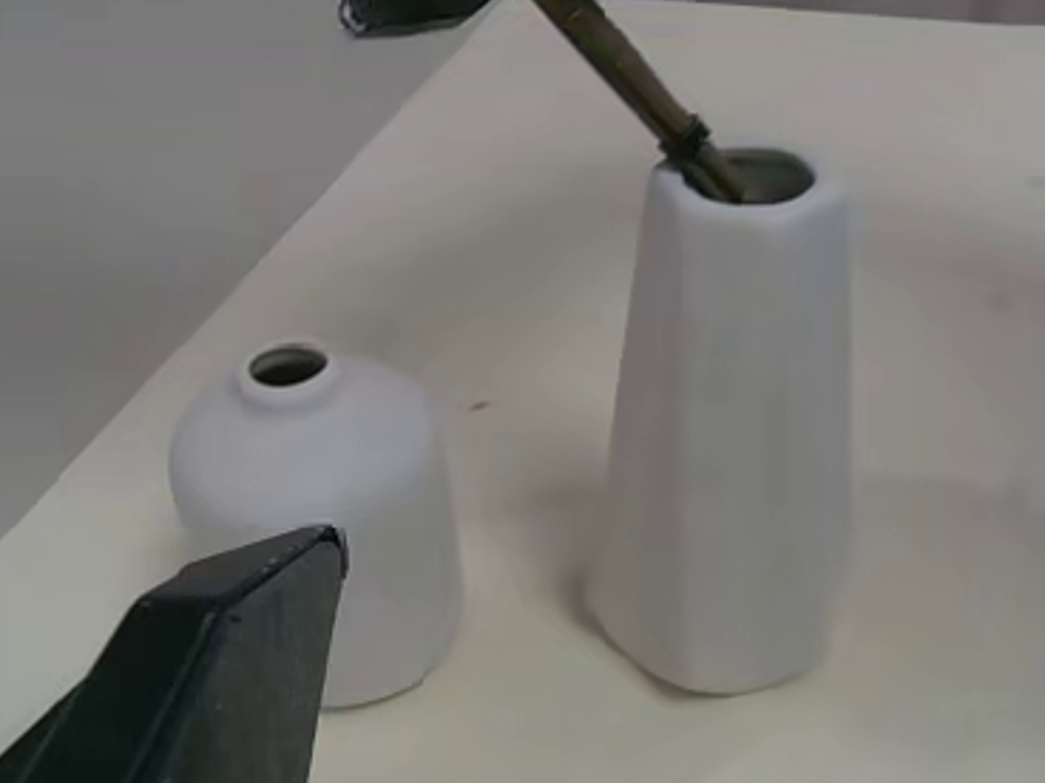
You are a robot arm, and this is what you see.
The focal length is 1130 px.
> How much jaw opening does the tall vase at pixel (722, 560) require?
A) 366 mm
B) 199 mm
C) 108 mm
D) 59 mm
D
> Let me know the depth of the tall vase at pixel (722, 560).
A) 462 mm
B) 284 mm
B
